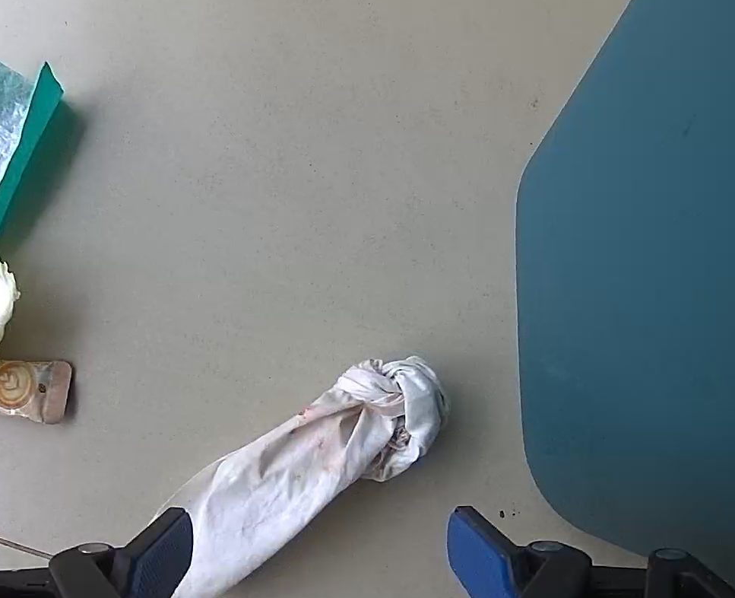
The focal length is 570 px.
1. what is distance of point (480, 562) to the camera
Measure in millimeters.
I'd estimate 113 millimeters.
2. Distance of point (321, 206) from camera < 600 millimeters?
Yes.
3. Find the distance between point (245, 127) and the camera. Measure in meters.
Point (245, 127) sits about 0.282 meters away.
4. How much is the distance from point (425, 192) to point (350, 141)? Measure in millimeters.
About 46 millimeters, straight-line.
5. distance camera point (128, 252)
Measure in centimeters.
It's roughly 25.9 centimeters from the lens.
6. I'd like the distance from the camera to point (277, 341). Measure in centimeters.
Its depth is about 25.6 centimeters.
